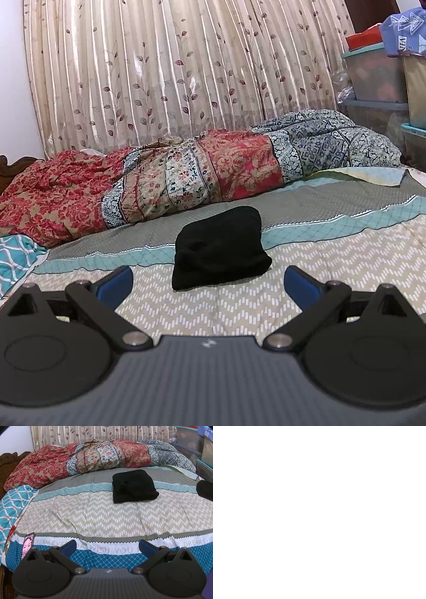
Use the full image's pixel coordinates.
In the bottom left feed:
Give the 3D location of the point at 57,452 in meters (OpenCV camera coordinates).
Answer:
(-0.538, -0.680, 0.773)

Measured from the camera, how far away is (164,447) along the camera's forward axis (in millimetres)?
628

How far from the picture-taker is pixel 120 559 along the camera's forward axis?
0.856ft

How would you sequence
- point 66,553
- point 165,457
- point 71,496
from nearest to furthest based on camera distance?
point 66,553, point 71,496, point 165,457

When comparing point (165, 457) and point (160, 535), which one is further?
point (165, 457)

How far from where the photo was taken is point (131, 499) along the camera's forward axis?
411 millimetres

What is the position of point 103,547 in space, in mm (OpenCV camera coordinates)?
(-17, 89, 289)

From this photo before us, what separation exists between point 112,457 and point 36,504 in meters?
0.60

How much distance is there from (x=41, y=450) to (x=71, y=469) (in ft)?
2.16

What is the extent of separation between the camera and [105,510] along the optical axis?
1.298ft

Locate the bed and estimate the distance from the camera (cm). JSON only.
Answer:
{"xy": [106, 516], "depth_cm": 37.5}

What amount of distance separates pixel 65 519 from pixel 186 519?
490mm

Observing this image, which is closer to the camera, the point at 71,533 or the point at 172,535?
the point at 172,535

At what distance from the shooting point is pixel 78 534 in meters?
0.31

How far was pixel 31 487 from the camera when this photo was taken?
0.60 metres

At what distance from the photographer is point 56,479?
25.18 inches

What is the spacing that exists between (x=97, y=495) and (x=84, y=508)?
102 mm

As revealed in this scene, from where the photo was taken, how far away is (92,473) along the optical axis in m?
0.64
